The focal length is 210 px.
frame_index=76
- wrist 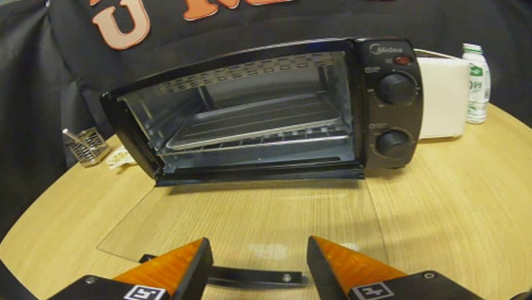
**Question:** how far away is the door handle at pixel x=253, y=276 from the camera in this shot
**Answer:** roughly 16.3 centimeters

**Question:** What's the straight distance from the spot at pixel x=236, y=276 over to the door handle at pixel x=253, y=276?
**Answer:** roughly 1.7 centimeters

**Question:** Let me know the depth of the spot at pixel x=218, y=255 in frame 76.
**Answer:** roughly 20.8 centimeters

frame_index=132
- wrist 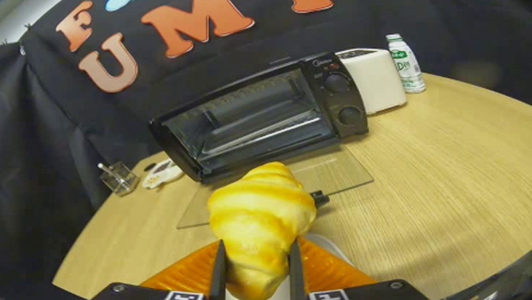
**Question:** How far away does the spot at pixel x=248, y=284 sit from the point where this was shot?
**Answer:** roughly 10.5 centimeters

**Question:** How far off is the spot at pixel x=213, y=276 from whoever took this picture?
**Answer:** roughly 8.8 centimeters

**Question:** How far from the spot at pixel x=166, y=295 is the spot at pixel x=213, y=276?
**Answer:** roughly 3.2 centimeters

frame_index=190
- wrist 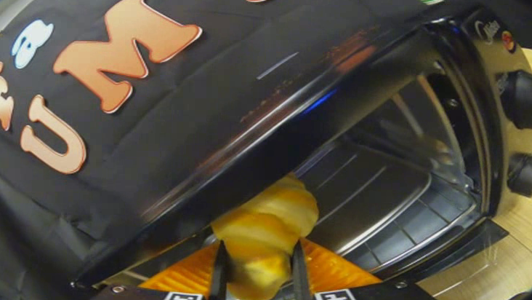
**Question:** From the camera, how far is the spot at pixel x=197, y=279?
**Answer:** roughly 8.5 centimeters

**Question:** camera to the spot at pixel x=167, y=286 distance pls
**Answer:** roughly 7.3 centimeters

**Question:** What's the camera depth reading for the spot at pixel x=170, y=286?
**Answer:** roughly 7.4 centimeters

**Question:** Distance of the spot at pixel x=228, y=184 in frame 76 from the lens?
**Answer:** roughly 31.1 centimeters

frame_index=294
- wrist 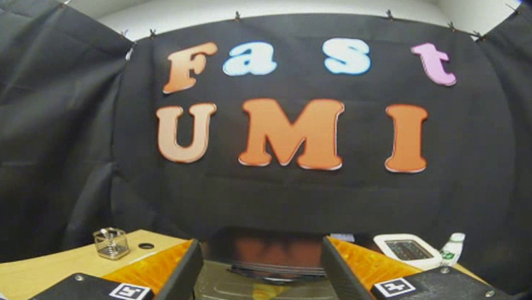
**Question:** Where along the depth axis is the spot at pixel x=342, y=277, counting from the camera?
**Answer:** roughly 9.2 centimeters

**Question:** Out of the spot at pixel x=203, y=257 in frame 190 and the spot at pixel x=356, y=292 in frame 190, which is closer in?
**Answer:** the spot at pixel x=356, y=292 in frame 190

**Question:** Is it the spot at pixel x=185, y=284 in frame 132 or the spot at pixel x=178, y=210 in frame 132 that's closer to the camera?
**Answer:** the spot at pixel x=185, y=284 in frame 132

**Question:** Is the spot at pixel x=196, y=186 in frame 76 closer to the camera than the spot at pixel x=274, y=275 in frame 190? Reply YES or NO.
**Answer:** NO

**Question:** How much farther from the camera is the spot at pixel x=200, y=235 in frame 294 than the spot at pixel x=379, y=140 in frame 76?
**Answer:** 63.4 centimeters

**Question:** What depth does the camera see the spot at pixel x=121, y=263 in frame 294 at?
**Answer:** roughly 45.7 centimeters

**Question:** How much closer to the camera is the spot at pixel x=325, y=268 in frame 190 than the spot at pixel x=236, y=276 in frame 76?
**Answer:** 7.1 centimeters

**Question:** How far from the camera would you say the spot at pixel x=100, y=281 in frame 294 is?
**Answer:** roughly 5.0 centimeters

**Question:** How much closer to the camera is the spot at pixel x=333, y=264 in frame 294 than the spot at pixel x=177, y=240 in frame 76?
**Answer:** 12.0 centimeters

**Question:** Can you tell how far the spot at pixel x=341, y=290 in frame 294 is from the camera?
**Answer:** roughly 8.8 centimeters

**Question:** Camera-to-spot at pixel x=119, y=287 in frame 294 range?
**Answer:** roughly 5.2 centimeters

